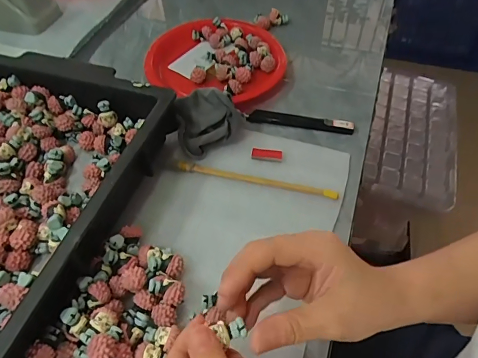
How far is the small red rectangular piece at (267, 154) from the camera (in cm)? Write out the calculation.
Edge pixels: (251, 153), (282, 156)
True span ≈ 3.4 cm
Span in the image = √((282 − 251)² + (156 − 153)²) = 31 px
Focal length ≈ 390 px
Distance = focal length × true span / span in the image = 390 × 3.4 / 31 = 42.8 cm
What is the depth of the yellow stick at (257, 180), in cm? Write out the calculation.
Edge pixels: (175, 164), (339, 196)
True span ≈ 17.3 cm
Span in the image = √((339 − 175)² + (196 − 164)²) = 167 px
Distance = focal length × true span / span in the image = 390 × 17.3 / 167 = 40.4 cm
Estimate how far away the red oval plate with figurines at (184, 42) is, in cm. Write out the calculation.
Edge pixels: (146, 53), (286, 71)
True span ≈ 18.9 cm
Span in the image = √((286 − 146)² + (71 − 53)²) = 141 px
Distance = focal length × true span / span in the image = 390 × 18.9 / 141 = 52.3 cm
